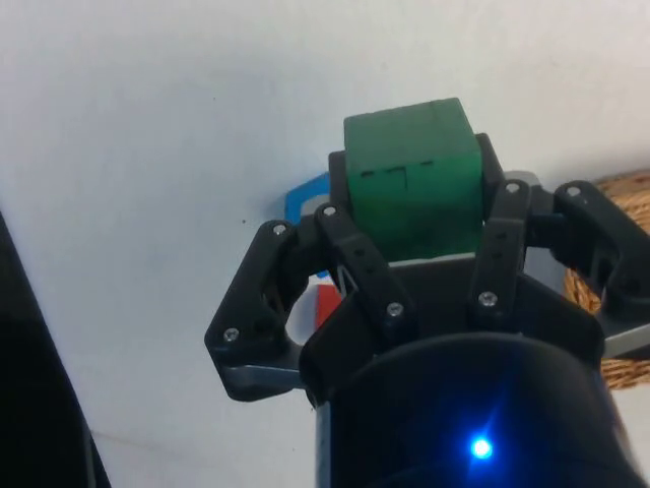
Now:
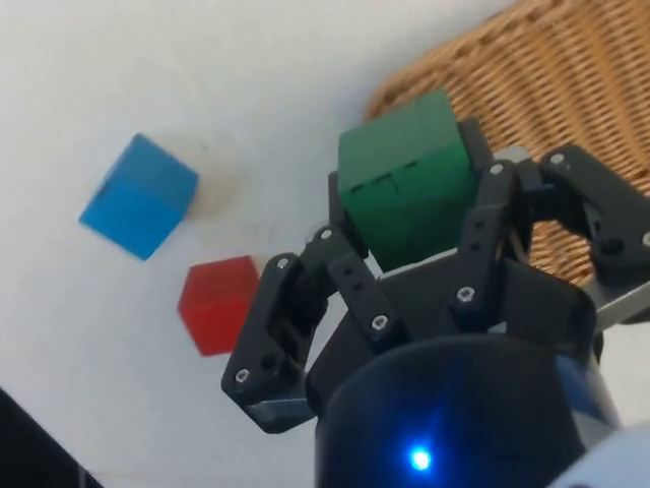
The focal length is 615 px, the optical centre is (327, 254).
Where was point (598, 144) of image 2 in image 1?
out of view
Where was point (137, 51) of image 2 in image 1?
[384, 102]
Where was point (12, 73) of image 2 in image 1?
[263, 83]
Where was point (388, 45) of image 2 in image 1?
[580, 160]
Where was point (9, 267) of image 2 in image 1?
[145, 244]
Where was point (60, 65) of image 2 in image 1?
[311, 91]
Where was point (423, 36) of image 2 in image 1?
[608, 161]
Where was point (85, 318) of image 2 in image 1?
[190, 307]
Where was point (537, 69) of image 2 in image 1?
out of view
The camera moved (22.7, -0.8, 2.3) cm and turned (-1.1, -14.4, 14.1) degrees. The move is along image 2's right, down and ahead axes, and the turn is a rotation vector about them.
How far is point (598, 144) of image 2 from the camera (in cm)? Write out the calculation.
In image 1: out of view, so can't triangulate
Depth ≈ 38.5 cm
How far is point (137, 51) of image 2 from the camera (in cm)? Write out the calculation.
In image 1: (384, 102)
Lens distortion: small
With the camera's turn undone = (384, 102) rotated by (1.1, 14.4, -14.1) degrees = (503, 52)
Parallax in x = 503 - 137 = 366 px
Pixels from centre = 503 - 327 = 176 px
Depth = (focal length × move right - pixels from centre × move ahead) / parallax = (615 × 22.7 - 176 × 2.3) / 366 = (13960.5 - 404.8) / 366 = 13555.7 / 366 = 37.0 cm
